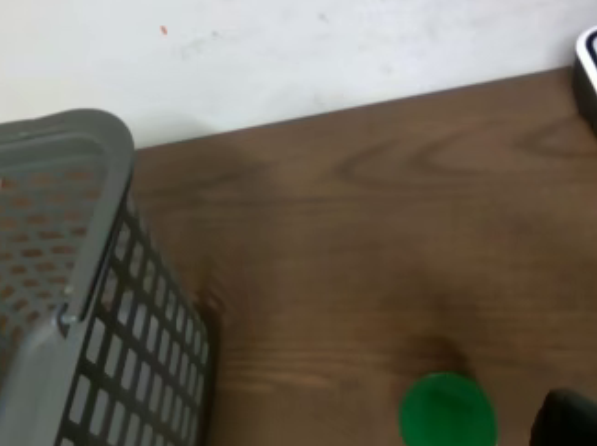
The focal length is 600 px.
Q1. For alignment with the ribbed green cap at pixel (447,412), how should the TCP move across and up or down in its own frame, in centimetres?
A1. right by 14.0 cm; down by 23.6 cm

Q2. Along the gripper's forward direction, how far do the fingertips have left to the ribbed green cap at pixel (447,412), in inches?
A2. 9.4 in

